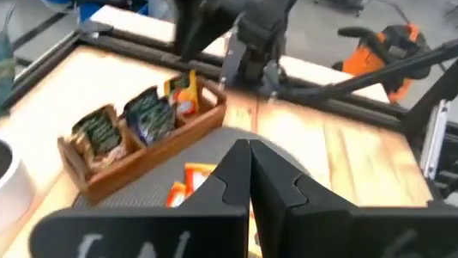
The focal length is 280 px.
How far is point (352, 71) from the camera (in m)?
2.08
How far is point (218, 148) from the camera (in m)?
0.46
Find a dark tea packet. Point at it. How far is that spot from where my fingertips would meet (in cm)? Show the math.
Where the fingertips would meet: at (250, 154), depth ≈ 11.0 cm
Dark tea packet: at (99, 138), depth ≈ 34.0 cm
Ahead = object depth − fingertip depth = 34.0 − 11.0 = 23.0 cm
Right of the fingertips ≈ -16.4 cm
Down from the fingertips ≈ 2.2 cm
Total distance = √(ahead² + right² + down²) = √(23.0² + (-16.4)² + 2.2²) = 28.3 cm
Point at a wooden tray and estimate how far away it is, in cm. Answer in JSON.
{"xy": [97, 185], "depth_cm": 33.3}
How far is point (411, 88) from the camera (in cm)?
204.4
